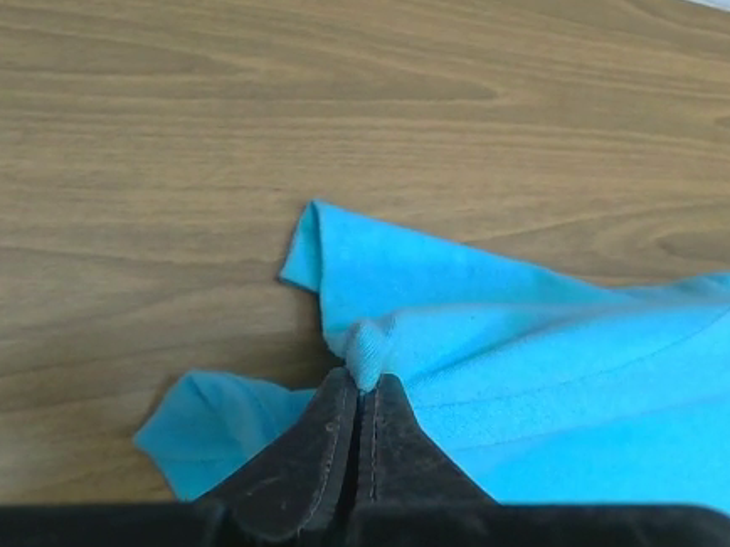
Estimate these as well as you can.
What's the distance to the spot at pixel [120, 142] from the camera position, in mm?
223 millimetres

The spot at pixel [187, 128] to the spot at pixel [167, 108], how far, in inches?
0.4 inches

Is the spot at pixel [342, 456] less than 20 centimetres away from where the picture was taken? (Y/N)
Y

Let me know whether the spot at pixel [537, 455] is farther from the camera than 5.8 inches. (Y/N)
Y

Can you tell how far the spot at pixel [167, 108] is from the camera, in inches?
9.1 inches

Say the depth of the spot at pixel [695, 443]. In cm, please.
28.0 centimetres

